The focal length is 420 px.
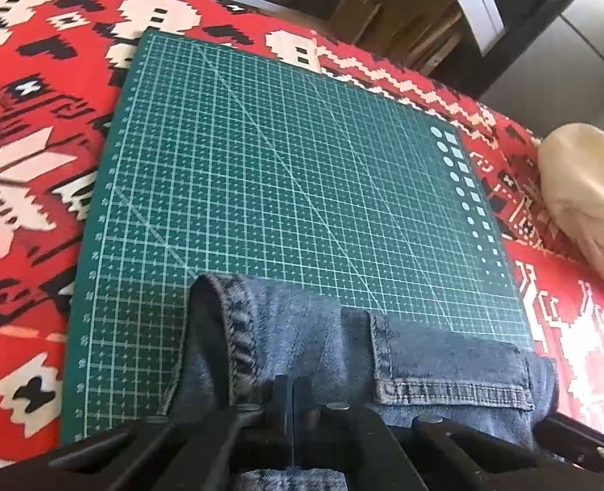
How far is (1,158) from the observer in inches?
7.14

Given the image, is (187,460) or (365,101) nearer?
(187,460)

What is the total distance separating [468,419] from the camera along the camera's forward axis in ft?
0.607

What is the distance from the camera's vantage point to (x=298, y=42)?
36.9cm

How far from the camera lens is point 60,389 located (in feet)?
0.471

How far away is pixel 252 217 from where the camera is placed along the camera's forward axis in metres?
0.230

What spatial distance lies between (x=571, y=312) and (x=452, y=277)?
16.9 cm

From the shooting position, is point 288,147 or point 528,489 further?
point 288,147

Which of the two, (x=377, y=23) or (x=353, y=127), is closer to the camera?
(x=353, y=127)

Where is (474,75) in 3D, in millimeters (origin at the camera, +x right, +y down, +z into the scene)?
(623, -630, 1359)

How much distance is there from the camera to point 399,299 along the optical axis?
246mm

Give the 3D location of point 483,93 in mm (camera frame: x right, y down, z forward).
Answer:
(659, -565, 1375)

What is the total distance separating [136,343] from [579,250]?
18.29 inches

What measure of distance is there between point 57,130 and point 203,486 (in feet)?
0.713

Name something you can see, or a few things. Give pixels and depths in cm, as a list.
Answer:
- mat (280, 179): 25.5 cm

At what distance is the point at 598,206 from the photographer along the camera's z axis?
1.187 ft

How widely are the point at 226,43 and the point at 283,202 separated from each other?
170 millimetres

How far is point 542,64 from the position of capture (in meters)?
1.234
